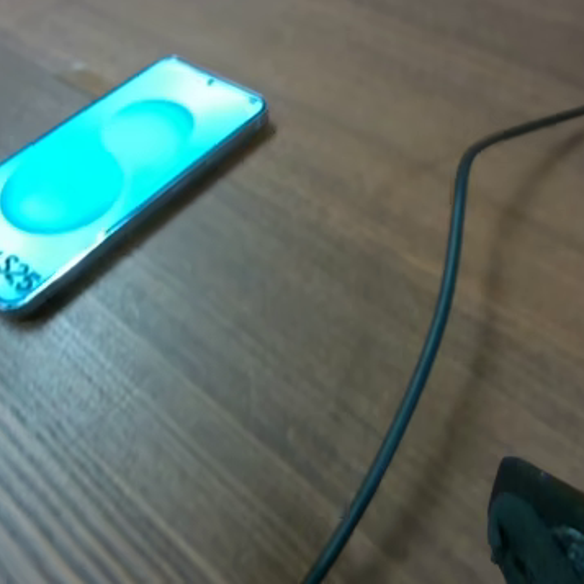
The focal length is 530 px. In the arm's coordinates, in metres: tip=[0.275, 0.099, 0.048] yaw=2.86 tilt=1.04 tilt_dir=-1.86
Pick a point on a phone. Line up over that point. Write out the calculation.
Phone: pixel (33, 221)
Where the gripper would land: (236, 543)
Offset right in the picture ≈ -0.079 m
Offset up in the picture ≈ 0.110 m
Picture right, in the arm's axes = (cos(yaw), sin(yaw)) = (cos(2.86), sin(2.86)) = (-0.961, 0.278)
Picture up, in the arm's axes = (-sin(yaw), cos(yaw)) = (-0.278, -0.961)
Move = offset right * picture right + offset up * picture up = -0.079 * (-0.961, 0.278) + 0.110 * (-0.278, -0.961) = (0.045, -0.128) m
New position = tip + move = (0.275, 0.099) + (0.045, -0.128) = (0.320, -0.029) m
Length of the move = sqrt(0.045^2 + (-0.128)^2) = 0.136 m
Lined up before moving (within 0.02 m)? 0.136 >= 0.02, so no
